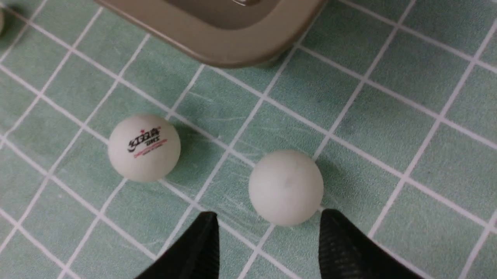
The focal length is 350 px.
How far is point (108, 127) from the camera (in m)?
0.238
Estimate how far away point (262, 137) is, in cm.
21.8
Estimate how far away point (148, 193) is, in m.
0.223
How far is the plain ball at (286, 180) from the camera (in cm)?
18.0
